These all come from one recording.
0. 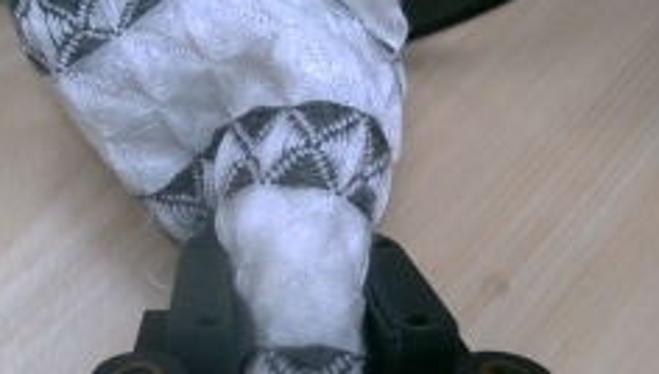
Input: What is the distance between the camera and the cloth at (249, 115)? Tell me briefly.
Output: Around 3.1 in.
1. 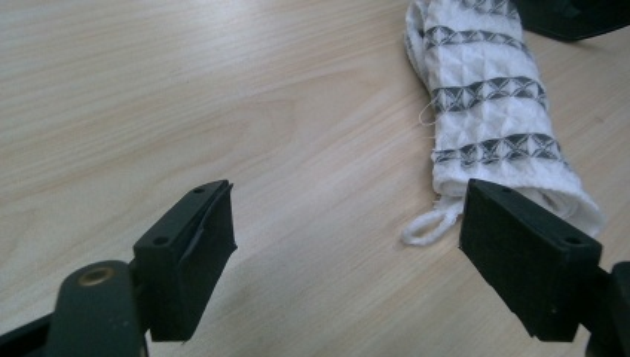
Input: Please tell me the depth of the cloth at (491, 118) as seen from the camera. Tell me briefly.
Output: Maybe 6.0 in.
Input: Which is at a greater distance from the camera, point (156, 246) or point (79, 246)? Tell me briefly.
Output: point (79, 246)
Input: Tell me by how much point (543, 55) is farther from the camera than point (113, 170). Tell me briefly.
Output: About 3.4 in further away.
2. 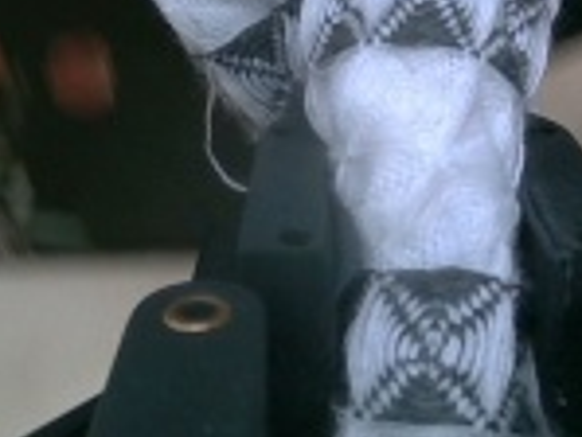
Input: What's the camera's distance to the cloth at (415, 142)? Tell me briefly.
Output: The camera is 3.2 in from the cloth at (415, 142).
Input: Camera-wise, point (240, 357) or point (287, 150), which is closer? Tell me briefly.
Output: Point (240, 357) is nearer the lens.
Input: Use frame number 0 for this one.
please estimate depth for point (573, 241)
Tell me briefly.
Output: Close to 6.1 in.
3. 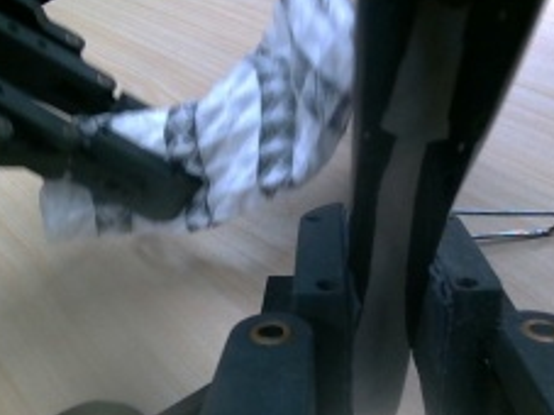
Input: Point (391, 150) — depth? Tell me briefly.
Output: It's roughly 2.5 in from the lens.
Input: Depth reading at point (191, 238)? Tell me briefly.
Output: Estimated at 10.0 in.
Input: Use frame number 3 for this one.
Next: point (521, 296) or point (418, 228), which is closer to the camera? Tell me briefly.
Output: Point (418, 228) sits closer.
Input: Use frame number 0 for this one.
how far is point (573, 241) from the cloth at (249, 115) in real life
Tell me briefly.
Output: The distance is about 4.1 in.
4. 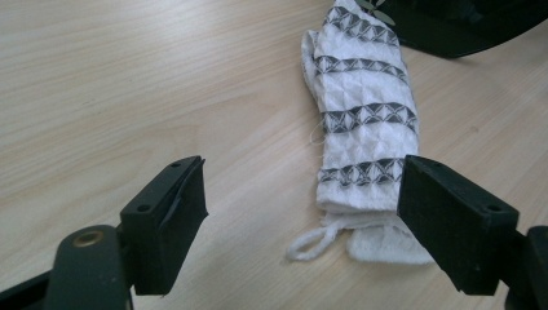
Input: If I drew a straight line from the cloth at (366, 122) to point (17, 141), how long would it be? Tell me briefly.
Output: My estimate is 7.5 in.
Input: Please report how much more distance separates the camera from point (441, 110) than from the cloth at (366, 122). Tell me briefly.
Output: 2.3 in.
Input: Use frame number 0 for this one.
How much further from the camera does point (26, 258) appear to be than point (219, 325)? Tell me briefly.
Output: Something like 1.9 in.
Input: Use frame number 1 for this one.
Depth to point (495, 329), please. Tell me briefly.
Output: The depth is 5.4 in.
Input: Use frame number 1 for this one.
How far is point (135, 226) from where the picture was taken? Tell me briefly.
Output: Depth: 5.4 in.
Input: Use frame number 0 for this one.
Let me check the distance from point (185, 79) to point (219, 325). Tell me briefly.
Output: Somewhere around 1.4 in.
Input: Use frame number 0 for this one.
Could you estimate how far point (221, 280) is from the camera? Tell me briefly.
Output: Point (221, 280) sits about 2.8 in away.
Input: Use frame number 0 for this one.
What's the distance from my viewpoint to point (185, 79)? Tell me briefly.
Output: 3.2 in from the camera.
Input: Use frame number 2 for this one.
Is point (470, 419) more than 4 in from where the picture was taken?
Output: No.
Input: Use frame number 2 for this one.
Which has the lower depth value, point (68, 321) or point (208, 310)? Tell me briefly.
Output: It looks like point (208, 310) is nearer.
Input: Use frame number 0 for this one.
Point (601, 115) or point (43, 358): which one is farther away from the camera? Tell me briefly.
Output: Probably point (601, 115).
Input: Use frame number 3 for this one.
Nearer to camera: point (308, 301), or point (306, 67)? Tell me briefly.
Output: Point (308, 301) is nearer.
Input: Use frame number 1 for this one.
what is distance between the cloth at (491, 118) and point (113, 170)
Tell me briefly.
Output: Straight line: 6.9 in.
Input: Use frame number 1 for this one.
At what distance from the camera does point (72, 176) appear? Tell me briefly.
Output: Looks like 5.6 in.
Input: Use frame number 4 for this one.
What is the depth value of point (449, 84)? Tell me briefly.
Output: 8.9 in.
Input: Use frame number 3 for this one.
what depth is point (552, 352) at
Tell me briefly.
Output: Roughly 2.5 in.
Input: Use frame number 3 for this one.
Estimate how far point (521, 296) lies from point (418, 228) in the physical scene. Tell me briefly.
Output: About 5.6 in.
